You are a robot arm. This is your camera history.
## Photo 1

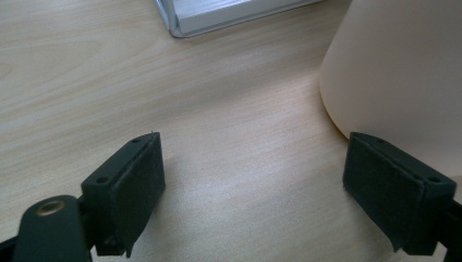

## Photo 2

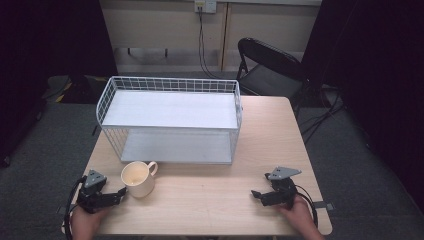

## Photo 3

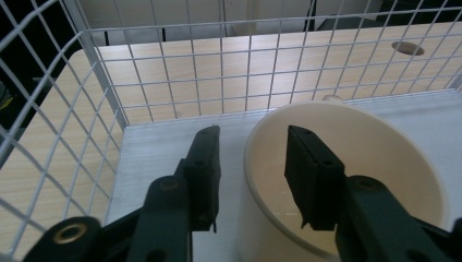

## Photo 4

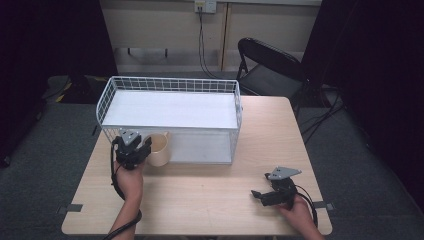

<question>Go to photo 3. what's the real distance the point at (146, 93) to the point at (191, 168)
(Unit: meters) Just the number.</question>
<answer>0.256</answer>
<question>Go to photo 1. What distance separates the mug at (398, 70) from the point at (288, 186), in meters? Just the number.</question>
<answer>0.059</answer>
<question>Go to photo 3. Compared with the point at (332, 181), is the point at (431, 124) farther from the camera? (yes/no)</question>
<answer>yes</answer>
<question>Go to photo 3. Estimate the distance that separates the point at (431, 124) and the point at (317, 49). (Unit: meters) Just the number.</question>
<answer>0.196</answer>
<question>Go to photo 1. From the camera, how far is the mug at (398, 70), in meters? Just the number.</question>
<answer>0.072</answer>
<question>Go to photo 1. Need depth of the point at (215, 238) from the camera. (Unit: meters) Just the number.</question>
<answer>0.092</answer>
